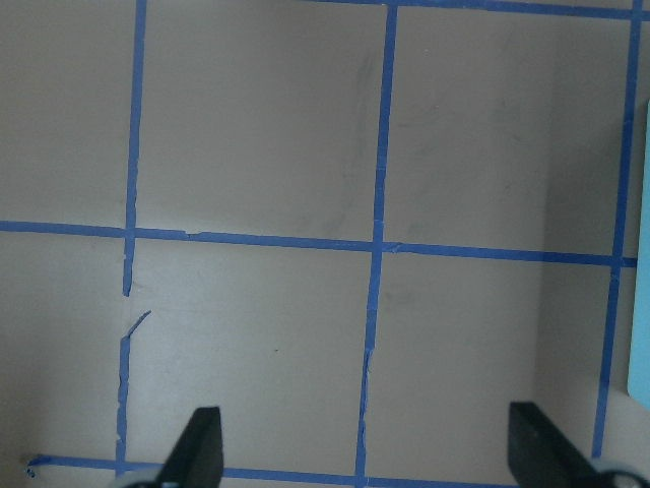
At what distance from the camera does the point at (626,52) appear in centimeters?
45.5
Camera-to-point at (550,127) range in centimeters?
46.0
I need to know if the point at (451,259) is closer than 60 centimeters to the camera. Return a boolean.
True
